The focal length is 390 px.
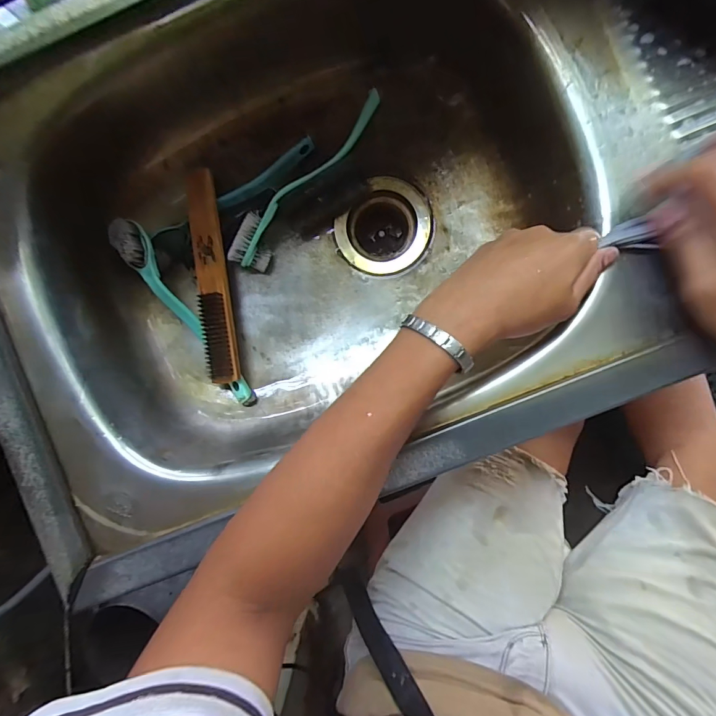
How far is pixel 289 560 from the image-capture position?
247mm

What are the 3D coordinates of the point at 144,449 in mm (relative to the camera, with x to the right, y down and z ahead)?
(-190, 81, 350)

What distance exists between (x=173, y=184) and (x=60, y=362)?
0.23 metres

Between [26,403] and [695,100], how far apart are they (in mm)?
585

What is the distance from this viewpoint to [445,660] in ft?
1.24

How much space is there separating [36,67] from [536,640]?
0.68m

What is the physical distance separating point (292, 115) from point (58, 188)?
24.6cm

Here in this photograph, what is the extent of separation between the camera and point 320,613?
88.8 cm

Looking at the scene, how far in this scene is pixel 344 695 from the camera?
0.39 meters

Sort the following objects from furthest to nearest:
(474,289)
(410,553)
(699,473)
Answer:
(699,473) → (410,553) → (474,289)

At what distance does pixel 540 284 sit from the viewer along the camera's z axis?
10.49 inches

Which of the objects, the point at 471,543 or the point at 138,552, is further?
the point at 471,543

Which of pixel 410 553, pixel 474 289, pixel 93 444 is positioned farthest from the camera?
pixel 410 553

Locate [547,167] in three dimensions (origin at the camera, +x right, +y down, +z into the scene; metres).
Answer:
(0.173, -0.174, 0.360)

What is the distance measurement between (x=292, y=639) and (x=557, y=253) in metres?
0.86

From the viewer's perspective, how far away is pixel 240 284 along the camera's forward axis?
45.9 cm

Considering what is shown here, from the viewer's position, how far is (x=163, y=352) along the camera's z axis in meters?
0.43

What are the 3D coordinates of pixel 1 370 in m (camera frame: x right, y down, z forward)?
(-0.296, 0.010, 0.327)

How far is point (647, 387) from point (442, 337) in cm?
17.6

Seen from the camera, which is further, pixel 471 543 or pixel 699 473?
pixel 699 473

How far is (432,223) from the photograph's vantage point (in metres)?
0.44

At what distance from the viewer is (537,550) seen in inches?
16.43
